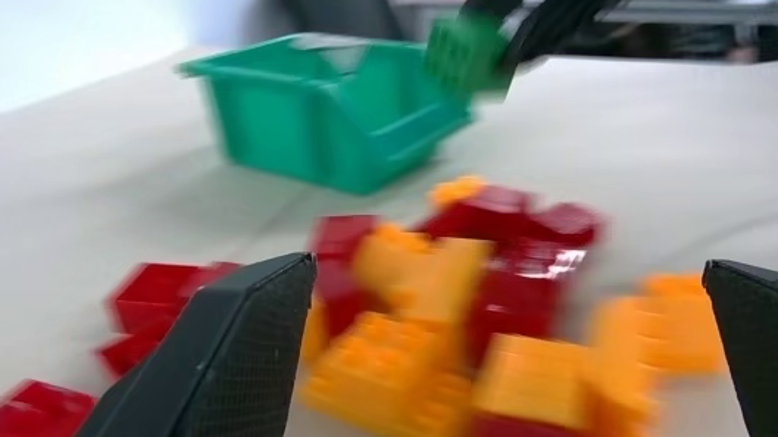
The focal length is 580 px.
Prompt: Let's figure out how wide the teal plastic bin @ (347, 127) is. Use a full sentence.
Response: The physical width of the teal plastic bin @ (347, 127) comes out to 18 cm.

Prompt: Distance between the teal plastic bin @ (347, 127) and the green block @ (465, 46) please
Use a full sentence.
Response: The segment joining the teal plastic bin @ (347, 127) and the green block @ (465, 46) has a length of 10 cm.

